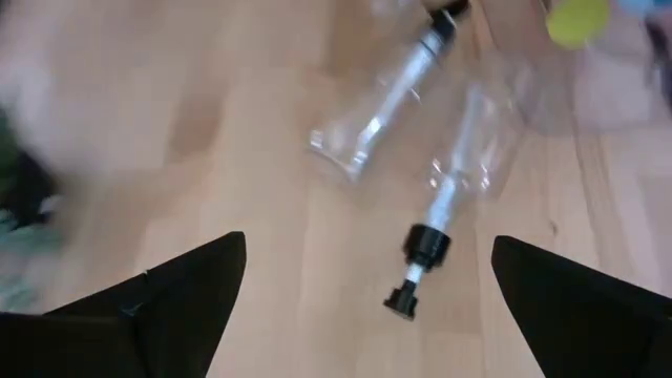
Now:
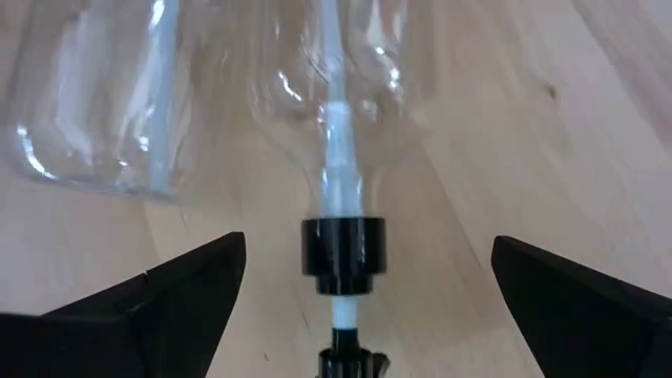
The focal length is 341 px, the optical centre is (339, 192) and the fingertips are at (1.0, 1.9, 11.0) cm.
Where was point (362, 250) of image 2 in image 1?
[435, 249]
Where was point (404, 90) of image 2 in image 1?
[486, 189]
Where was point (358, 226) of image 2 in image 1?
[438, 237]
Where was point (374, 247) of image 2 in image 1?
[441, 251]
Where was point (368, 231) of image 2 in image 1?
[441, 242]
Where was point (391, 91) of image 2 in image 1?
[476, 186]
